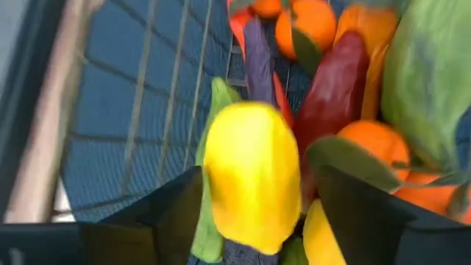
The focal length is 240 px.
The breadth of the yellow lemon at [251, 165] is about 0.040 metres.
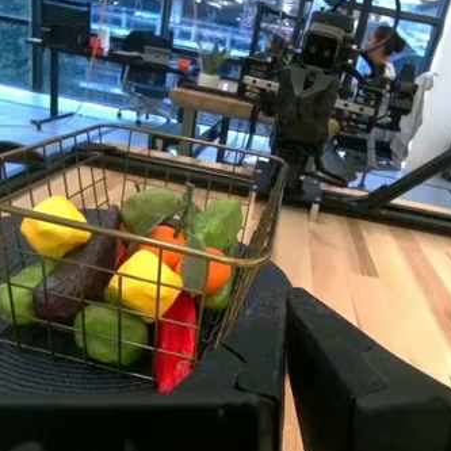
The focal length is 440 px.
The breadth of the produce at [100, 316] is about 0.051 metres.
